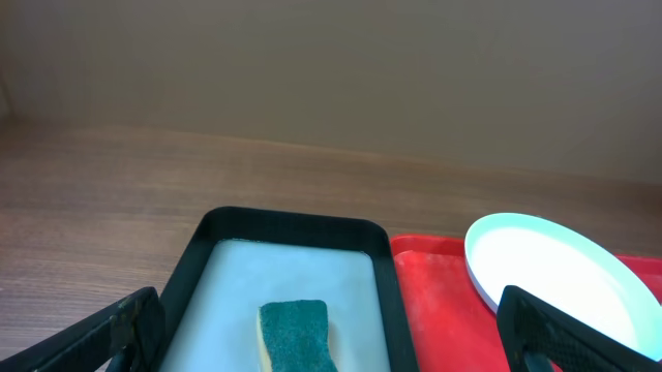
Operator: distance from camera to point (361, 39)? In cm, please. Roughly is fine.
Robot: 52 cm
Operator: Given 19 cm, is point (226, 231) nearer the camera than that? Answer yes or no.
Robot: No
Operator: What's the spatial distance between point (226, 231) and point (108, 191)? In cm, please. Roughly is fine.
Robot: 18 cm
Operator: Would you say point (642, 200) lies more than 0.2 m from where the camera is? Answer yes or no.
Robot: Yes
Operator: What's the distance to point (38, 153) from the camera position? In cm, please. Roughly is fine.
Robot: 47 cm
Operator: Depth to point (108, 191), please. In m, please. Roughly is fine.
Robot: 0.42 m
